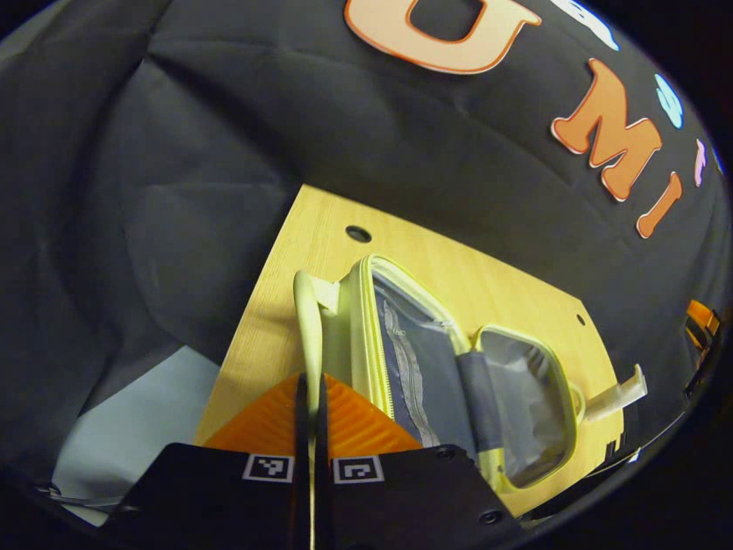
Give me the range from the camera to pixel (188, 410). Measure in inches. That's 32.7 in.
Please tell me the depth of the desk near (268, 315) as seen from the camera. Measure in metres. It's about 0.331 m away.
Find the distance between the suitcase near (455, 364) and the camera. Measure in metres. It's about 0.368 m away.
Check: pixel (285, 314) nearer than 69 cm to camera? yes
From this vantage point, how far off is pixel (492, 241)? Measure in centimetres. Around 75.5 cm.
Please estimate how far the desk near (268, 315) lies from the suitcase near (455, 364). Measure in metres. Approximately 0.266 m.
